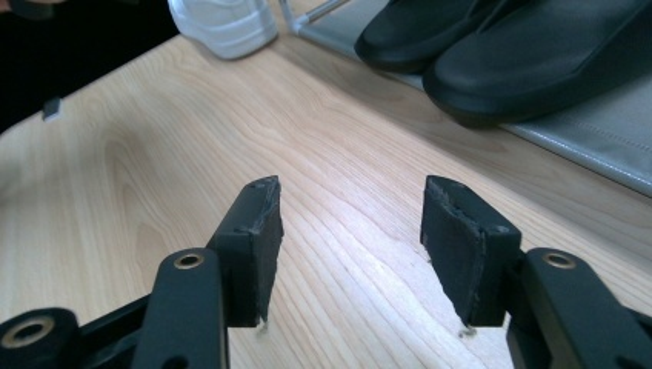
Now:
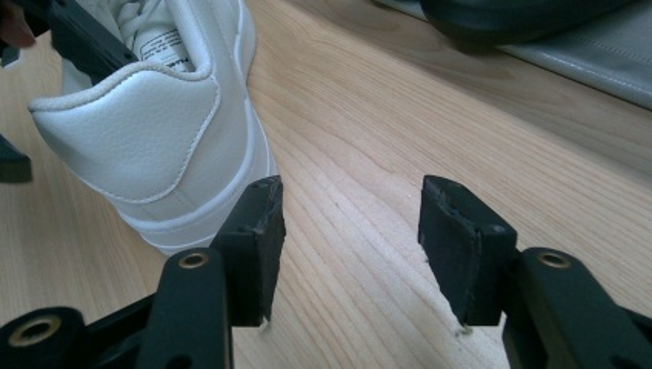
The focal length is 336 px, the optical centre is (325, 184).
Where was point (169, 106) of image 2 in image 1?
moved
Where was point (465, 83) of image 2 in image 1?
[464, 155]
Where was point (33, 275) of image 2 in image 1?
hidden
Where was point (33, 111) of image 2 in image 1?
moved
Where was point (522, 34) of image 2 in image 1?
[513, 116]
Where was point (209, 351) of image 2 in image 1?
on the gripper
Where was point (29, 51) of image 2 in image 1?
[68, 103]
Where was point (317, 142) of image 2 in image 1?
[328, 206]
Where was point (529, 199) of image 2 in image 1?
hidden
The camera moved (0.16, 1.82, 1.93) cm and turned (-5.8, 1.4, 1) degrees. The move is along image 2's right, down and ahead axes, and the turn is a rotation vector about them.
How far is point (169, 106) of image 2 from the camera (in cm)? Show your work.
Same point in image 1: it moved, so can't triangulate
Depth ≈ 12.1 cm
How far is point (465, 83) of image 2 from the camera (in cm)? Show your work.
Same point in image 1: (464, 155)
Lens distortion: small
Corrected for the turn = (464, 155) rotated by (5.8, -1.4, -1) degrees = (456, 118)
Disparity in y = 118 - 83 = 35 px
Pixels from centre = 118 - 184 = -66 px
Depth = (focal length · move down - pixels from centre · move ahead) / disparity = (336 · 1.82 - (-66) · 1.93) / 35 = (611.52 - (-127.38)) / 35 = 738.9 / 35 = 21.1 cm
